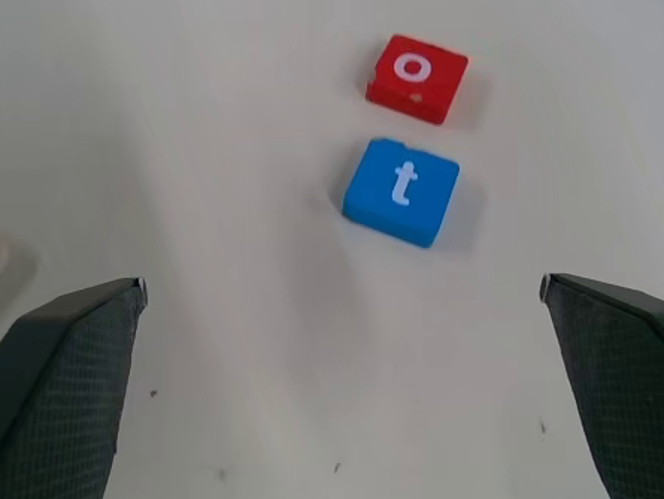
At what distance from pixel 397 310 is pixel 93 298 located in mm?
105

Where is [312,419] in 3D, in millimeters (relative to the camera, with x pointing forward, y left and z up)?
(158, 5, -45)

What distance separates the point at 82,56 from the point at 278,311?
137 millimetres

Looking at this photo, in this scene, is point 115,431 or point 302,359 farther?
point 302,359

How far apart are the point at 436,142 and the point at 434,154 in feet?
0.054

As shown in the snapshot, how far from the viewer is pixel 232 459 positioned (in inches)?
5.93

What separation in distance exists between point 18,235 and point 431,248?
0.131 meters

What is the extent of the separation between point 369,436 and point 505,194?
0.093 meters

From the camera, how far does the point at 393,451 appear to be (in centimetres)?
15.3

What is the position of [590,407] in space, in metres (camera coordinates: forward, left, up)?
(0.089, -0.039, -0.024)

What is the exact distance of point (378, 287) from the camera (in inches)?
7.05

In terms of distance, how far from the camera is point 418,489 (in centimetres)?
14.8

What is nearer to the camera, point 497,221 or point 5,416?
point 5,416

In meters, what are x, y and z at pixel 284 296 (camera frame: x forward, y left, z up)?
(0.176, 0.014, -0.014)

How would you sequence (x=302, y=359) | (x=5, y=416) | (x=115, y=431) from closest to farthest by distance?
1. (x=5, y=416)
2. (x=115, y=431)
3. (x=302, y=359)

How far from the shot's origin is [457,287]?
180 millimetres

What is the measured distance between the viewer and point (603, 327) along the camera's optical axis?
0.085m

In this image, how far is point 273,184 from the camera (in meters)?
0.197

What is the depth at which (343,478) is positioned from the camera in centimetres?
15.0

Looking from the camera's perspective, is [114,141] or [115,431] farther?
[114,141]

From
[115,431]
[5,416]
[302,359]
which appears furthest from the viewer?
[302,359]

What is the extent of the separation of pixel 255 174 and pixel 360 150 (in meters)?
0.037

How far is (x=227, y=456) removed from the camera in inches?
5.95
